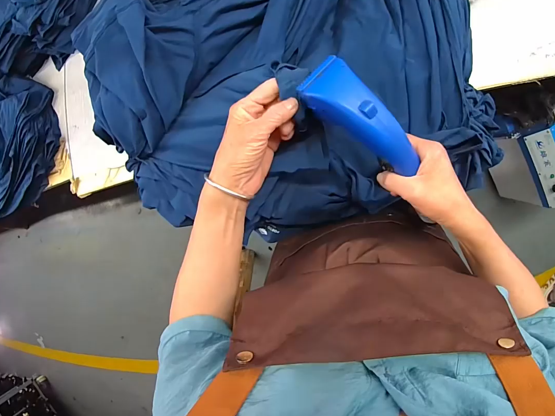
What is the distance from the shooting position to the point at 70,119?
2.087 feet

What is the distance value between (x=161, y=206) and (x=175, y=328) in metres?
0.21

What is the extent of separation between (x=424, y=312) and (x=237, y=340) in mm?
156

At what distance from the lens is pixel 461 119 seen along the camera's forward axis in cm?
40.8

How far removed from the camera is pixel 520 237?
134.1cm

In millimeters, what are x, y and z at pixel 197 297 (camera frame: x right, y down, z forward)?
(-95, 105, 355)

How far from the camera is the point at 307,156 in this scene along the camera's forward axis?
38.4 cm

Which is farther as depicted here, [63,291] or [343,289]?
[63,291]

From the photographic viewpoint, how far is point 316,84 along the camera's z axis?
0.29 metres

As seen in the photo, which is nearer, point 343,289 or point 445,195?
point 343,289

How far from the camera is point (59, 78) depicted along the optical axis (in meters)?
0.62

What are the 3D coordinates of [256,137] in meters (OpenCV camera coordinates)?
(-0.021, -0.068, 0.302)

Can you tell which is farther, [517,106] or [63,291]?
[63,291]

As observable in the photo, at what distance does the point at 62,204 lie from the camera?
2310mm

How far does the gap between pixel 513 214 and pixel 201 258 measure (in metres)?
1.50

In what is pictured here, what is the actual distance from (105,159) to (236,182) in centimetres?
45.5

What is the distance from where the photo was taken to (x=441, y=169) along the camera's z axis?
29.7 centimetres

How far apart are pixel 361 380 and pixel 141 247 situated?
1552mm

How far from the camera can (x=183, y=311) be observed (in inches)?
14.29

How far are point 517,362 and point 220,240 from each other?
0.31 m

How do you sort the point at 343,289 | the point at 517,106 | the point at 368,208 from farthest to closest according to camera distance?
the point at 517,106 > the point at 368,208 > the point at 343,289

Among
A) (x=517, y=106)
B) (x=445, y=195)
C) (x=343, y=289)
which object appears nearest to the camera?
(x=343, y=289)

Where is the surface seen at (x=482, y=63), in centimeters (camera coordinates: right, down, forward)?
(36.1, -25.2, 43.6)
